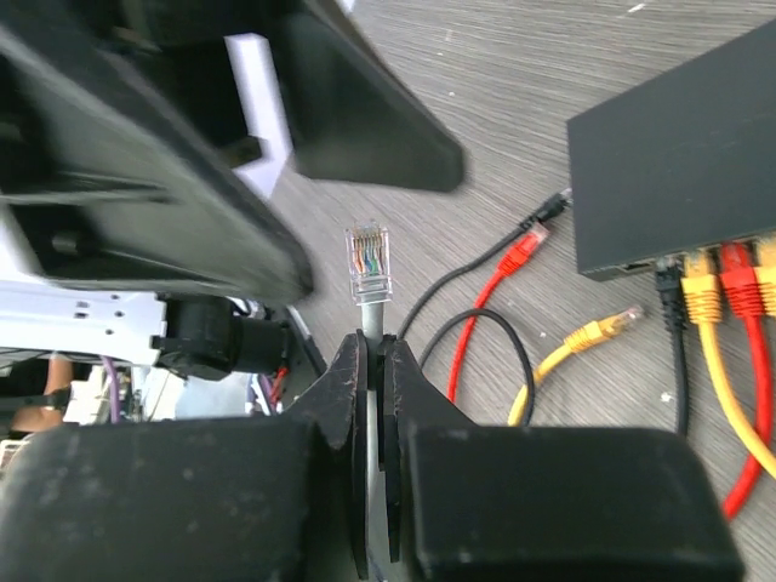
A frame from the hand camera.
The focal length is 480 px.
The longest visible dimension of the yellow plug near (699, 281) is 3.5 cm.
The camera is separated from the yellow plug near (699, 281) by 22.2 cm.
